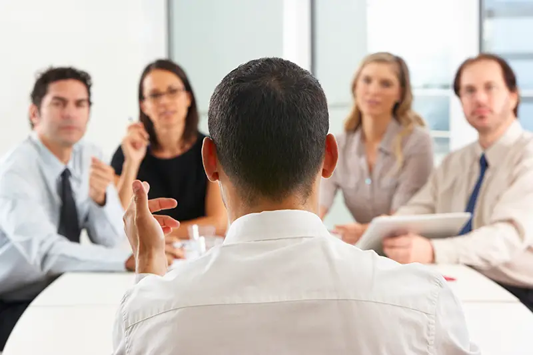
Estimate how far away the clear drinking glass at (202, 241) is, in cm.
216.0
